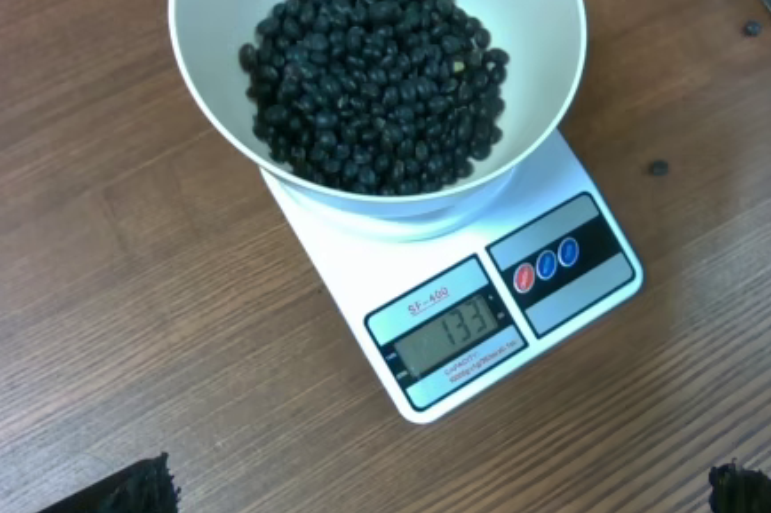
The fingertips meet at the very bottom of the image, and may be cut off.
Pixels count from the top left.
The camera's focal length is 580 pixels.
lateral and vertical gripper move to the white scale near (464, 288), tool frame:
0.004 m to the right, then 0.057 m down
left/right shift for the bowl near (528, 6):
0.035 m to the right
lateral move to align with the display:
0.004 m to the right
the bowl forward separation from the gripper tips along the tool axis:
0.236 m
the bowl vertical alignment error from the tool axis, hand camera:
0.073 m up
